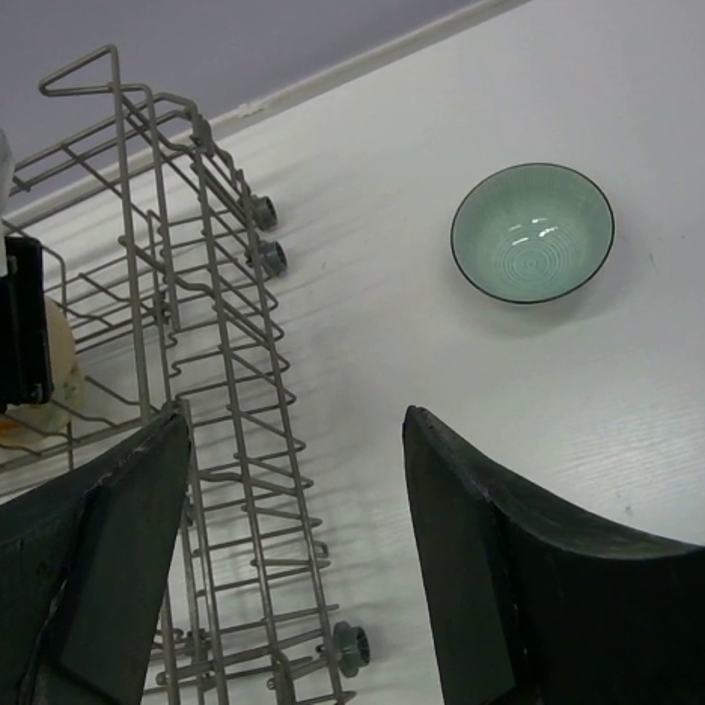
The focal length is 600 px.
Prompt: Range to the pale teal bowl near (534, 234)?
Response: Around 47.0 centimeters

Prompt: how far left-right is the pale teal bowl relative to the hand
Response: Right by 17.9 centimeters

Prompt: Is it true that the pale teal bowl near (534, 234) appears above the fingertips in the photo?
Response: Yes

